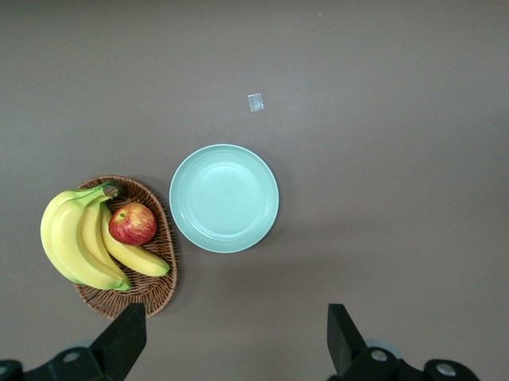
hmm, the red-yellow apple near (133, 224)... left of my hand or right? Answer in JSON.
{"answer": "left"}
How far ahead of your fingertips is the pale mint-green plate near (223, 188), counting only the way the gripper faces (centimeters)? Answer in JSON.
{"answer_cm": 40.8}
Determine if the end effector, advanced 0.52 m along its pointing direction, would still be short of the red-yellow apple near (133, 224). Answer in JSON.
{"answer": false}
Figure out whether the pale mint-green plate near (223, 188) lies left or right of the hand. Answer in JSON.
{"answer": "left"}
